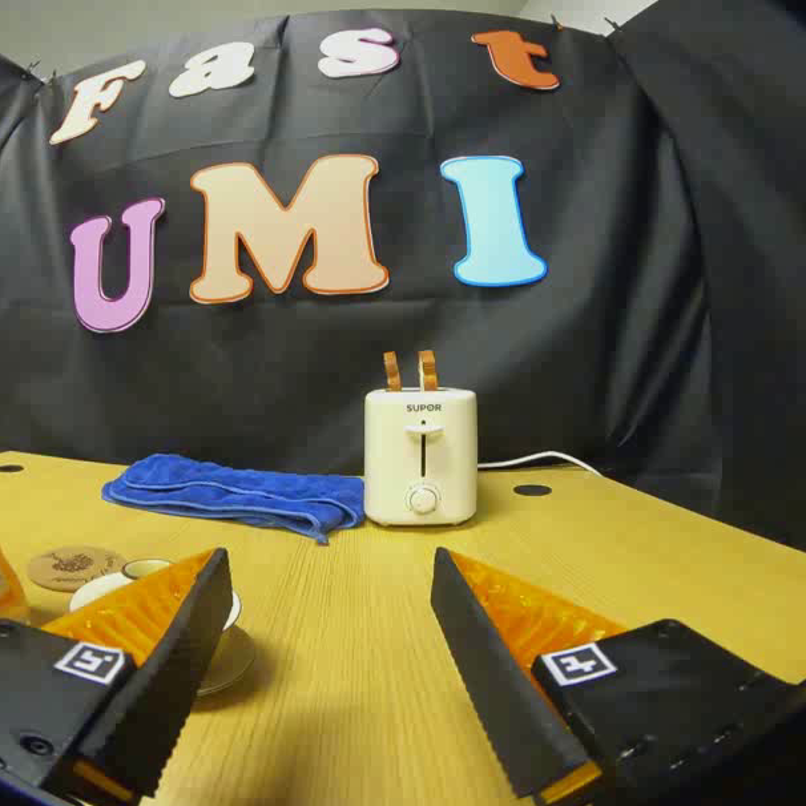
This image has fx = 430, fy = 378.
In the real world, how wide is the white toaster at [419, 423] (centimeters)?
11.8 cm
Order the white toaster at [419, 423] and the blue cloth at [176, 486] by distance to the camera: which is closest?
the white toaster
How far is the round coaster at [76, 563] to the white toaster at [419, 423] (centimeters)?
36.2 cm
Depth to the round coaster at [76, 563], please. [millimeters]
280 mm
